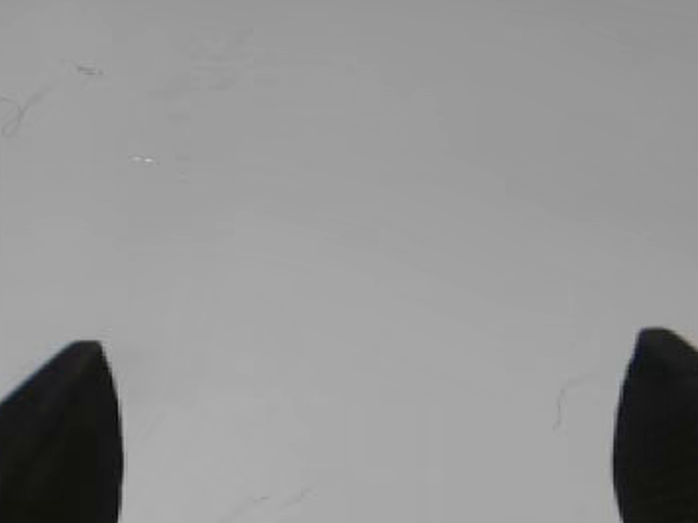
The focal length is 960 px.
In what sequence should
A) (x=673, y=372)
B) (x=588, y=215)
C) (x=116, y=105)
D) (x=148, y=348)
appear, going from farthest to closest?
(x=116, y=105)
(x=588, y=215)
(x=148, y=348)
(x=673, y=372)

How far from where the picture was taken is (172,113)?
0.427 metres

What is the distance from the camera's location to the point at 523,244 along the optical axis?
386mm

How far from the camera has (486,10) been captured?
1.518 feet

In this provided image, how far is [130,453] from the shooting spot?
33.9cm

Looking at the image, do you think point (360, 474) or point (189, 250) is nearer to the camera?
point (360, 474)

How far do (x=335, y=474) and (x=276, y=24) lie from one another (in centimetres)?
22.6

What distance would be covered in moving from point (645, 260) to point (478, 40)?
0.453ft

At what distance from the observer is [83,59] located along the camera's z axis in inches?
17.51

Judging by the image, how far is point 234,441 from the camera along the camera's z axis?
341 mm

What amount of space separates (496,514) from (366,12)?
25.0cm

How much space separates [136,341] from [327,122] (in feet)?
0.421

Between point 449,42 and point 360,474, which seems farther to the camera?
point 449,42

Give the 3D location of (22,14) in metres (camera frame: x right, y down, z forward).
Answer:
(-0.155, -0.118, 0.462)

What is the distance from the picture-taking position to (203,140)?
1.369 ft

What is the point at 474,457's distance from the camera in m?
0.336

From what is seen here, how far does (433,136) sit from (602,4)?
122 mm

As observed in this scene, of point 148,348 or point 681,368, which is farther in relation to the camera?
point 148,348

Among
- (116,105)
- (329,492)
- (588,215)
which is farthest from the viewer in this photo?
(116,105)

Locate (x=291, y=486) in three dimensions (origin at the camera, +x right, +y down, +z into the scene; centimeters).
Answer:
(-1.9, 7.6, 33.2)

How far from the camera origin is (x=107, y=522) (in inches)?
4.63

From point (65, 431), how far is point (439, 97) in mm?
349

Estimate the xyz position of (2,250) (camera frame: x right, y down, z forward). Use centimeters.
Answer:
(-13.6, -0.5, 38.6)
